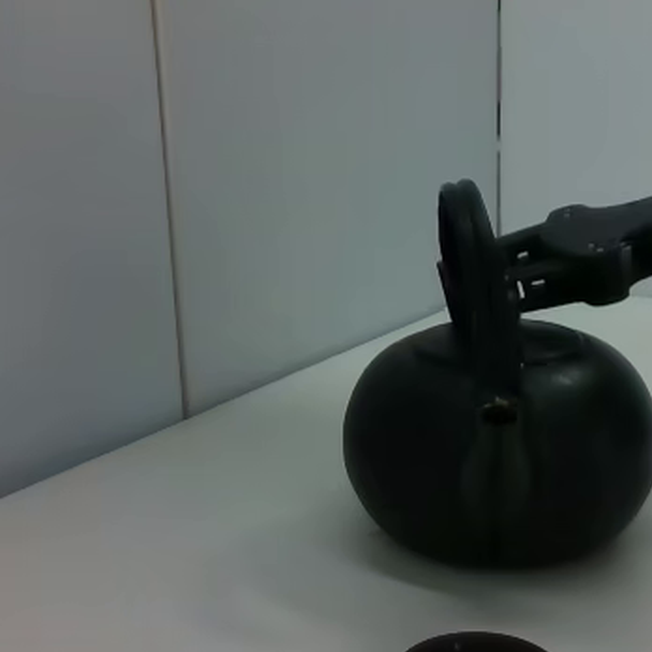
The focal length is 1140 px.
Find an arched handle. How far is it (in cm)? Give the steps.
Pixel: (484, 311)
Opposite edges: (447, 184), (508, 395)
Size in the image = √((508 - 447)² + (395 - 184)²) = 220 px
Physical size ≈ 8.7 cm
Depth = focal length × physical size / size in the image = 1140 × 8.7 / 220 = 45.1 cm
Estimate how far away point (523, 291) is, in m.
0.468
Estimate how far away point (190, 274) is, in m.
0.672
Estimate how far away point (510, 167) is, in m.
0.948
